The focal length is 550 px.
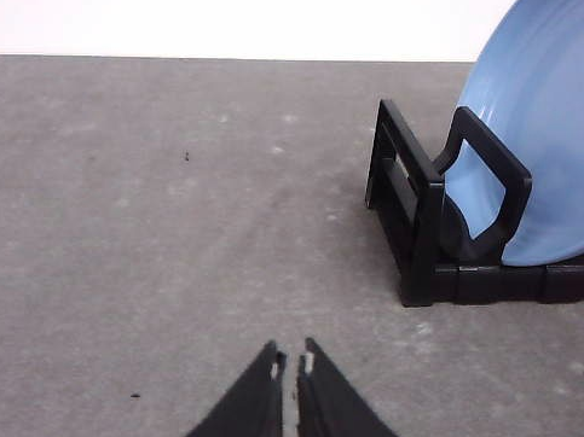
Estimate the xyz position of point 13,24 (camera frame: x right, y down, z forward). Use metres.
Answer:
(-0.336, -0.235, 0.671)

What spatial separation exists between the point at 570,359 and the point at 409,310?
84 mm

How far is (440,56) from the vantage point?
726mm

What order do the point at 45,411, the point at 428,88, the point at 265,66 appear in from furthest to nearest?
the point at 265,66 > the point at 428,88 > the point at 45,411

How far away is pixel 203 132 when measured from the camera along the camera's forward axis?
51.1 cm

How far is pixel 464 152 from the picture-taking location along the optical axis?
37.9 centimetres

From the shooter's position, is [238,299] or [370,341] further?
[238,299]

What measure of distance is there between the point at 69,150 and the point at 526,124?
358mm

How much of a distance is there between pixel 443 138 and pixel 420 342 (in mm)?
283

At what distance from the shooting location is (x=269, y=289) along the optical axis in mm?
321

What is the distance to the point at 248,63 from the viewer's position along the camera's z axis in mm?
697

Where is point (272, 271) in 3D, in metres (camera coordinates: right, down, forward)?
(-0.012, 0.032, 0.336)

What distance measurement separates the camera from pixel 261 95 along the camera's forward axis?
0.602 meters

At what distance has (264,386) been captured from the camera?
0.100 meters

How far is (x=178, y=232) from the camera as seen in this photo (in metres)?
0.368

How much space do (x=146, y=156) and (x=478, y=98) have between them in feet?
0.875

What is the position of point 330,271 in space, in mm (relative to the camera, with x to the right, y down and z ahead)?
(24, 33, 339)

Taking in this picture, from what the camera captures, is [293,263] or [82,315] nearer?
[82,315]

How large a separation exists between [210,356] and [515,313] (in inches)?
6.81

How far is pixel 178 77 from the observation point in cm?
63.9

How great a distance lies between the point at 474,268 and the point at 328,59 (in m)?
0.476

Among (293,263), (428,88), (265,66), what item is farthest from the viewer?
(265,66)

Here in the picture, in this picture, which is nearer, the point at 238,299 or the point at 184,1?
the point at 238,299
